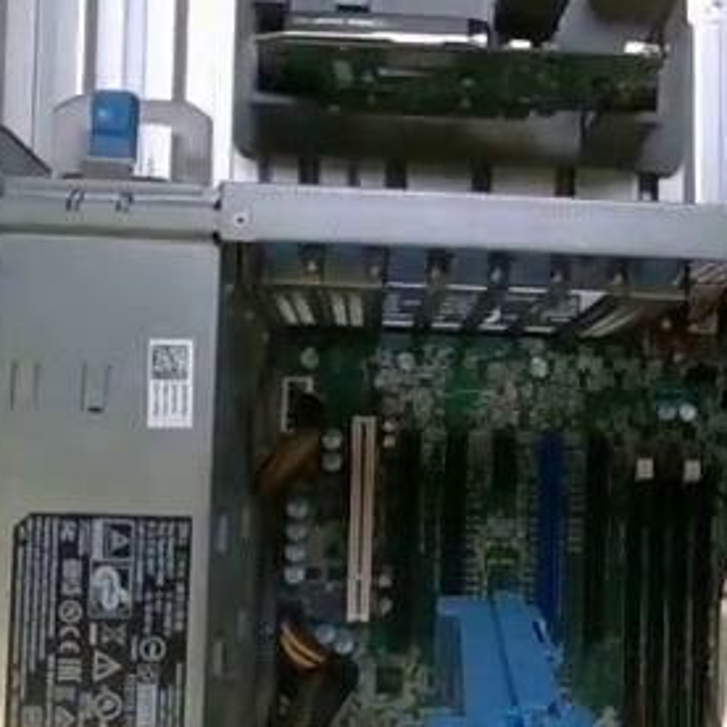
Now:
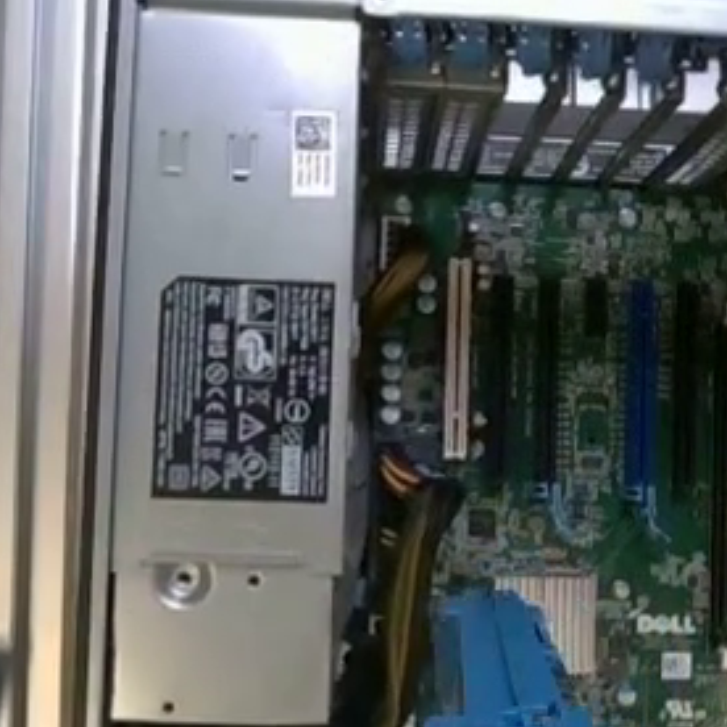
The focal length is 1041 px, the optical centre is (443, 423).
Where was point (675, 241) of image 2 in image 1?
[588, 390]
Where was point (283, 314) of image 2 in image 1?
[138, 550]
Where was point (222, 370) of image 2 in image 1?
[76, 607]
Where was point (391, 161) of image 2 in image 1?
[291, 320]
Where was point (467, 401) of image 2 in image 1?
[371, 561]
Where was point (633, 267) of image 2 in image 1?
[544, 417]
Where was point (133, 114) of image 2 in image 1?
out of view
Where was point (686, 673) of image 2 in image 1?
out of view
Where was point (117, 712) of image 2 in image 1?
out of view
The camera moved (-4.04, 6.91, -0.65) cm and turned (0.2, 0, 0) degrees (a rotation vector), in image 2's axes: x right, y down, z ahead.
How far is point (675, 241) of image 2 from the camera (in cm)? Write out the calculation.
In image 1: (588, 390)
Lens distortion: small
With the camera's turn undone = (588, 390) rotated by (-0.2, 0, 0) degrees = (588, 394)
Shift in y = 394 - 241 = 153 px
Pixels from centre = 394 - 423 = -29 px
Depth = (focal length * move down - pixels from centre * move ahead) / shift = (1041 * 6.91 - (-29) * (-0.65)) / 153 = (7193.31 - 18.85) / 153 = 7174.46 / 153 = 46.9 cm
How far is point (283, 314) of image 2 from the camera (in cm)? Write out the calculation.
In image 1: (138, 550)
Lens distortion: small
With the camera's turn undone = (138, 550) rotated by (-0.2, 0, 0) degrees = (138, 554)
Shift in y = 554 - 314 = 240 px
Pixels from centre = 554 - 423 = 131 px
Depth = (focal length * move down - pixels from centre * move ahead) / shift = (1041 * 6.91 - 131 * (-0.65)) / 240 = (7193.31 - (-85.15)) / 240 = 7278.46 / 240 = 30.3 cm
